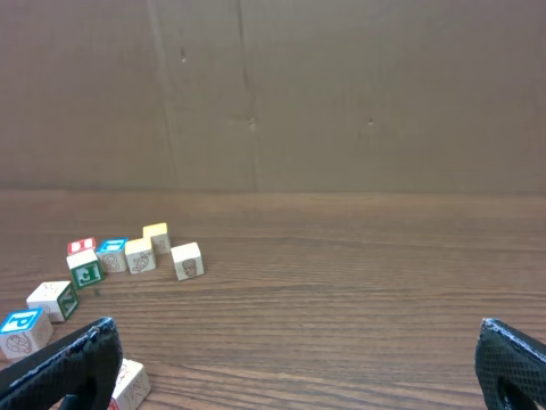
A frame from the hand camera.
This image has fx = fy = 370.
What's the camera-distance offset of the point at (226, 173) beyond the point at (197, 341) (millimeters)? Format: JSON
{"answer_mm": 309}

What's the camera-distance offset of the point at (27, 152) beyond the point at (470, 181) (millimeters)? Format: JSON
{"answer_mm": 166}

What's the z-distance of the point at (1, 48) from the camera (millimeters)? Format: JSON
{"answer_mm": 655}

